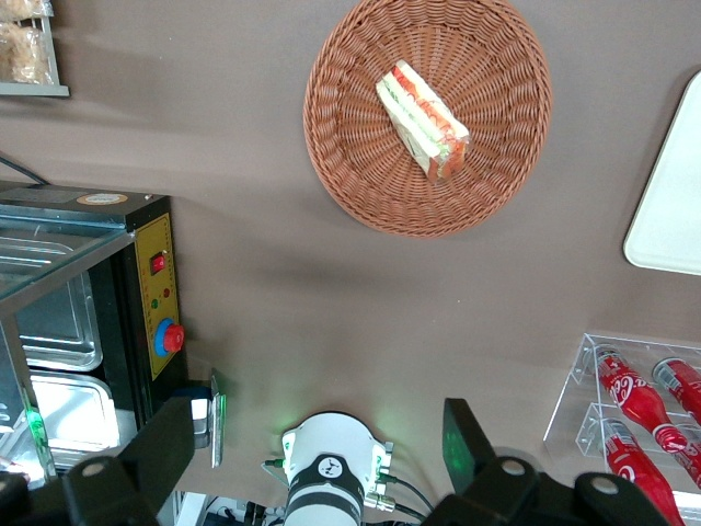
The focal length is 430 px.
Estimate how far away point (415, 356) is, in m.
0.702
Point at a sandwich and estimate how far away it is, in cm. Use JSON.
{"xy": [423, 118], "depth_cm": 46.3}
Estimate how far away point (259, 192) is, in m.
0.613
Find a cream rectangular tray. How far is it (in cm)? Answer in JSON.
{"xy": [674, 208], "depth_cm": 57.6}
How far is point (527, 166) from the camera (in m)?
0.517
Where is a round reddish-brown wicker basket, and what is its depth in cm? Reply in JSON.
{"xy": [352, 164], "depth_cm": 57.3}
